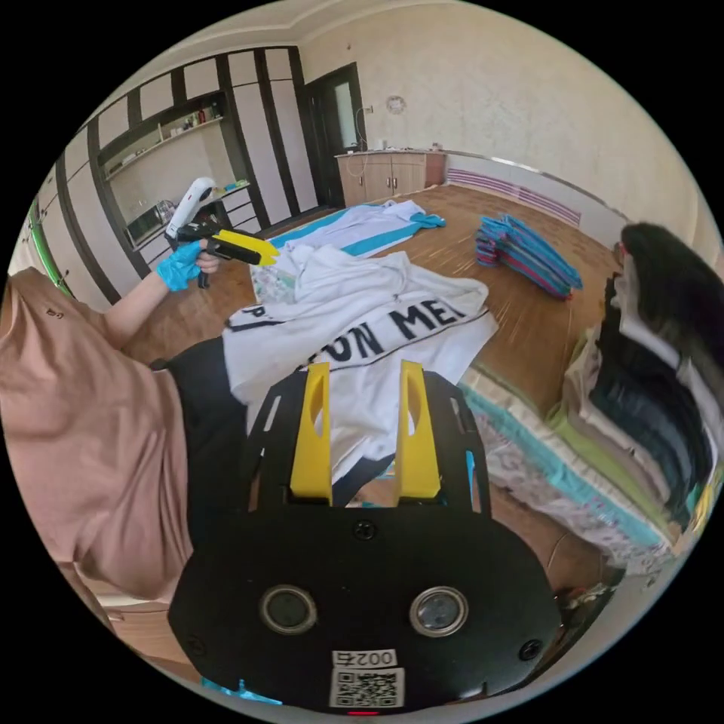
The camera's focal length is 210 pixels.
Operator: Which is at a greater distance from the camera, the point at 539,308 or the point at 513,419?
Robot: The point at 539,308.
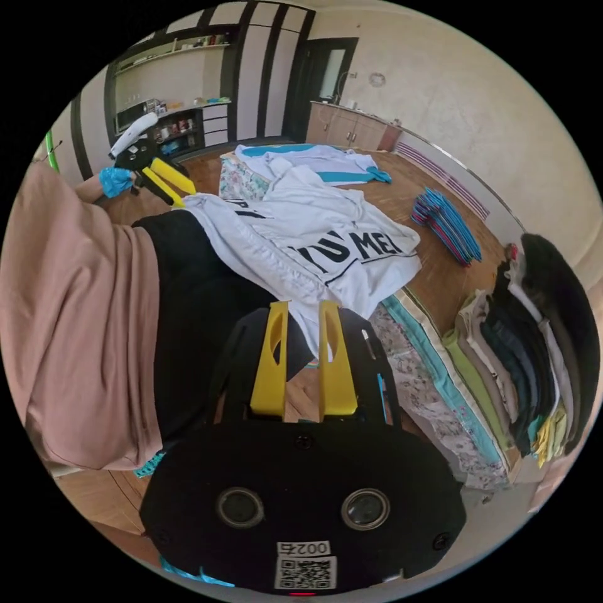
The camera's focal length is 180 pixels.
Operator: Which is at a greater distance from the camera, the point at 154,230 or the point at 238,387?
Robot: The point at 154,230.
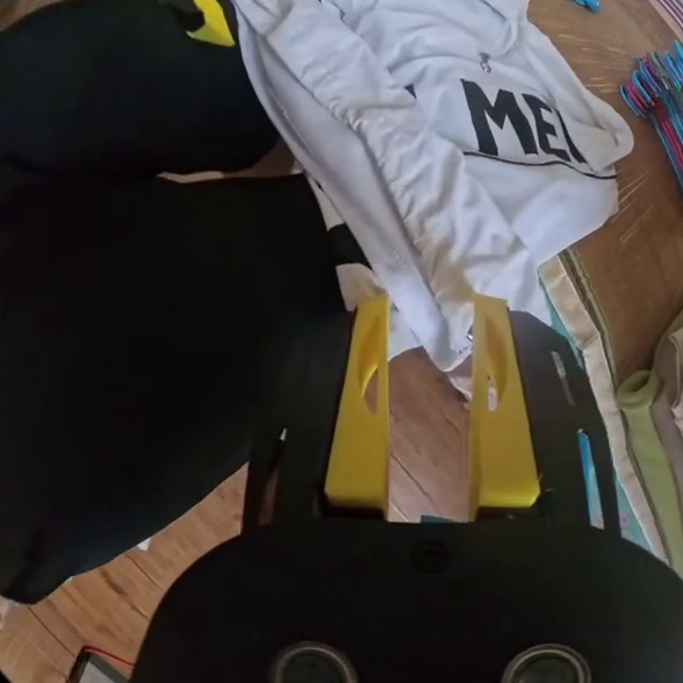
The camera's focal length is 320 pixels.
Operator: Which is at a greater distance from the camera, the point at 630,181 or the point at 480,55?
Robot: The point at 630,181.
